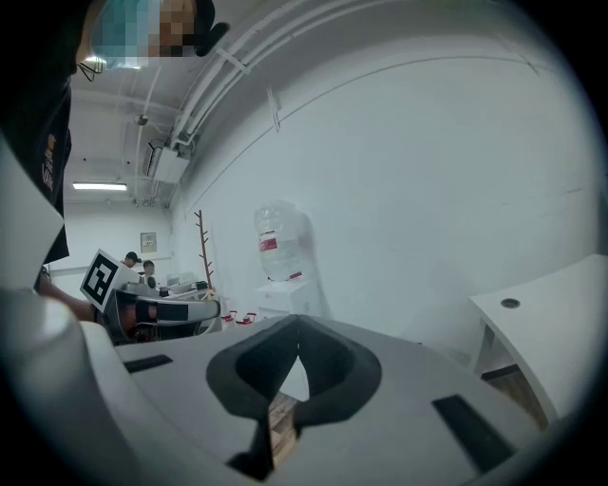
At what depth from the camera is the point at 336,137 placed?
0.780 meters

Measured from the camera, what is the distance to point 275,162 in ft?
3.440

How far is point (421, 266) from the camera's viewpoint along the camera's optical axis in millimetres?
589

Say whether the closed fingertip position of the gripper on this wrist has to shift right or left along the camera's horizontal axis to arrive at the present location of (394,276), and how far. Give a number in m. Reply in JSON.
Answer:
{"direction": "right", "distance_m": 0.487}

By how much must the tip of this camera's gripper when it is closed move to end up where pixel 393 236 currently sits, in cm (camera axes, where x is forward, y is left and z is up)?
(55.2, -47.3, 8.9)

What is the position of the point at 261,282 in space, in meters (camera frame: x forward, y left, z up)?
(1.181, 0.345, -0.331)

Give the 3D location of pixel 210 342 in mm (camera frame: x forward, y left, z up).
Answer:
(60, 49, -53)

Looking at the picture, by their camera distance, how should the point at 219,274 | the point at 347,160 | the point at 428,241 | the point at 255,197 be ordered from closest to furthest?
the point at 428,241
the point at 347,160
the point at 255,197
the point at 219,274

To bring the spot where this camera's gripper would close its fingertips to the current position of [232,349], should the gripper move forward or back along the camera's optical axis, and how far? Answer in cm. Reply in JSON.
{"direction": "back", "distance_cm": 4.8}

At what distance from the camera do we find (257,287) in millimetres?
1212

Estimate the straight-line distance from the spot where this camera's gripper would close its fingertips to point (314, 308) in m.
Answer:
0.796

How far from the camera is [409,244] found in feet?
2.024

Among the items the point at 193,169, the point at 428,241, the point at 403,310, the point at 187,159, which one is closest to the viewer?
the point at 428,241

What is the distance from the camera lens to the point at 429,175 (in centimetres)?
53.7

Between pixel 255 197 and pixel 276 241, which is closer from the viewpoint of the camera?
pixel 276 241

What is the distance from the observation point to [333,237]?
0.834 meters

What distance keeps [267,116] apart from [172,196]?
11.223 feet

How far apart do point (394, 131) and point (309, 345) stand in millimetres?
1007

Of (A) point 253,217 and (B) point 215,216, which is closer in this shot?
(A) point 253,217

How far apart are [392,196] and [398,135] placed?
0.363 meters

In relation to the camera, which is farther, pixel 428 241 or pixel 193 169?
pixel 193 169

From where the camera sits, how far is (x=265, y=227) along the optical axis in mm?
783

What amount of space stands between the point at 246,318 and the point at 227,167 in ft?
5.248

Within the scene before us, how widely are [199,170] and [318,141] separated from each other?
2105 mm

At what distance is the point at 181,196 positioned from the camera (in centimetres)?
242.3

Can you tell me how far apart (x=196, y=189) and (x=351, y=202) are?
2427mm

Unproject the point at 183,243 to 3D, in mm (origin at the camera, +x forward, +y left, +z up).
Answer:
(2389, 2352, 7)
